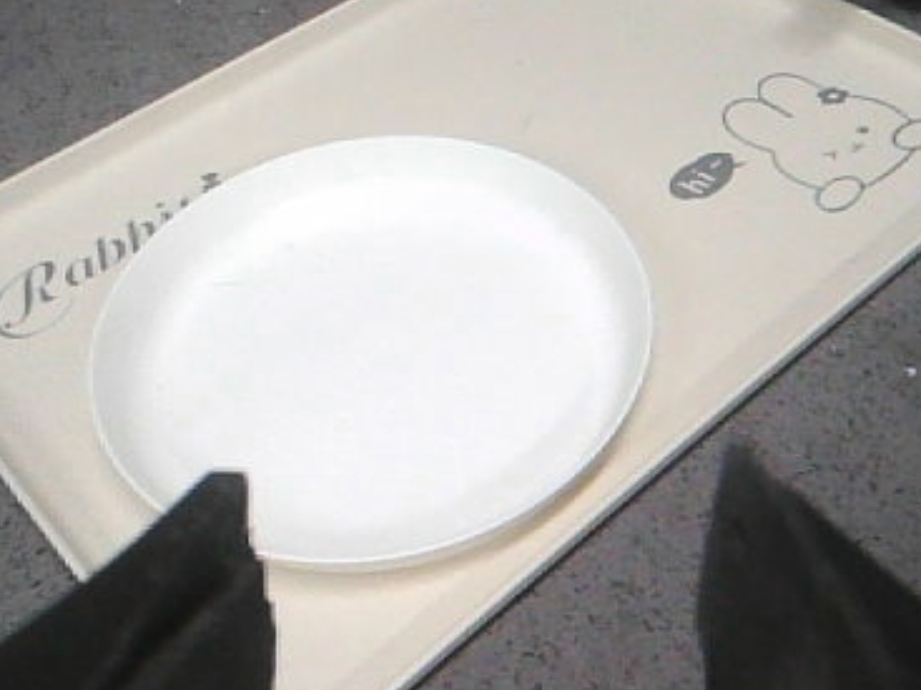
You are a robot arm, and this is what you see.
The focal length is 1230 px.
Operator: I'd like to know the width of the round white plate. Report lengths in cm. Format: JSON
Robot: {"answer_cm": 18.0}
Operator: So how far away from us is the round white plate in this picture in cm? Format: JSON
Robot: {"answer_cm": 42.0}
